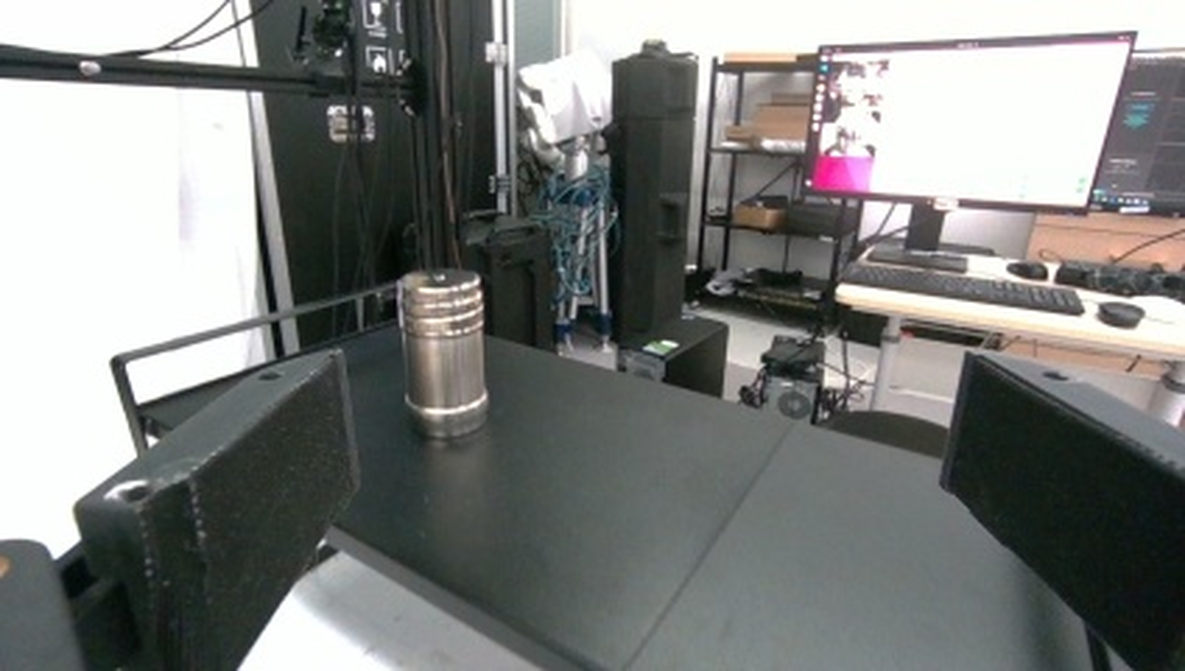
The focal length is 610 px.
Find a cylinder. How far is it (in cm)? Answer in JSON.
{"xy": [442, 308], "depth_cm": 28.5}
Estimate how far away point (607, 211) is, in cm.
246.7
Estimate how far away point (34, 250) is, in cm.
135.2
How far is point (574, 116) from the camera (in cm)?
271.7
